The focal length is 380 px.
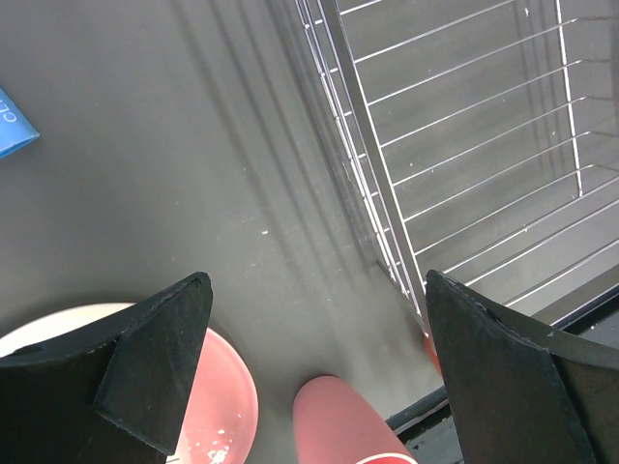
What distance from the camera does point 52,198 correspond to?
23.7cm

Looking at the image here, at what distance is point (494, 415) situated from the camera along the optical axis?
0.295 feet

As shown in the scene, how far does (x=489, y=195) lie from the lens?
0.338 m

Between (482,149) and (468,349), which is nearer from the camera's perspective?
(468,349)

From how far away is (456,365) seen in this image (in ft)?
0.379

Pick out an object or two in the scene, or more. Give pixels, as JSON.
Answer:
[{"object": "dish rack", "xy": [373, 184]}]

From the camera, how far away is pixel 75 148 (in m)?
0.234

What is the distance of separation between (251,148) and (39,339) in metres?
0.189

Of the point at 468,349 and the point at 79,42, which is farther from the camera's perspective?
the point at 79,42

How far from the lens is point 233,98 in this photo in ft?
0.834

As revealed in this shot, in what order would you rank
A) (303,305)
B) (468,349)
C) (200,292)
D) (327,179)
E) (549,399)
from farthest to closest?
(303,305) > (327,179) > (200,292) > (468,349) > (549,399)

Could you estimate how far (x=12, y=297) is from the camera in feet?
0.800

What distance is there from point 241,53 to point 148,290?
17.6 centimetres

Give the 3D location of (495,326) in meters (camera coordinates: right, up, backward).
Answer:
(0.043, -0.022, -0.090)

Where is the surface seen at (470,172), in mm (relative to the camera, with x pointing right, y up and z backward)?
(135, 52, -325)

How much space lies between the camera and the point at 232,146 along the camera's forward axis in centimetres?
26.2

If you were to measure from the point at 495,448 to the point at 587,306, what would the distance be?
421mm

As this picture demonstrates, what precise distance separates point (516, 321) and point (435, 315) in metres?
0.043
